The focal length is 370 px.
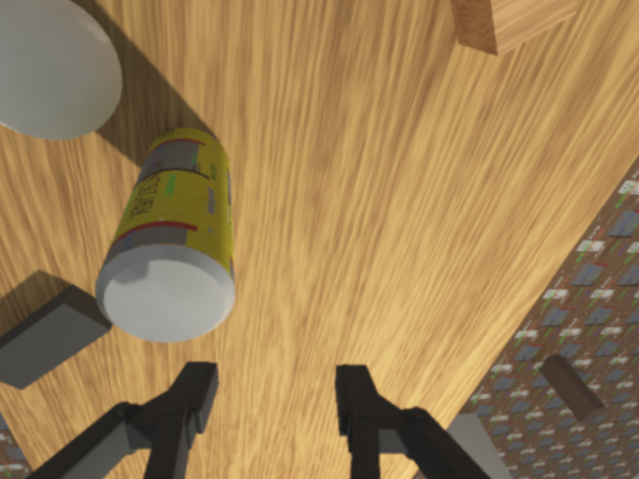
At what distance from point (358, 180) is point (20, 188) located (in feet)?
0.757

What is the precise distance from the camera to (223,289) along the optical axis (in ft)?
0.478

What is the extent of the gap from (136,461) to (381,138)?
48.1 centimetres

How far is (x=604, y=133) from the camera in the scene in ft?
1.012

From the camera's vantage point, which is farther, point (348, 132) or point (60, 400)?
point (60, 400)

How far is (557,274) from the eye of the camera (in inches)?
69.98

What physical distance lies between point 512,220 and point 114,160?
32.7 centimetres

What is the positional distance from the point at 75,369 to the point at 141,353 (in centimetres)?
6.2

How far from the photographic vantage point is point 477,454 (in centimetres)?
222.0

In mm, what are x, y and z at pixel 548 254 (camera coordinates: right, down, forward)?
(229, 14, 381)

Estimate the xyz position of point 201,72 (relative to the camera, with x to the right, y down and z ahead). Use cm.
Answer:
(-7.0, -10.0, 21.9)

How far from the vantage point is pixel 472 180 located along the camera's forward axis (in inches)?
12.11

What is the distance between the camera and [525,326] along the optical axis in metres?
1.983

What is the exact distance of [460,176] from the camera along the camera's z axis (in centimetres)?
30.3

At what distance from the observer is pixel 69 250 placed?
26.7 centimetres
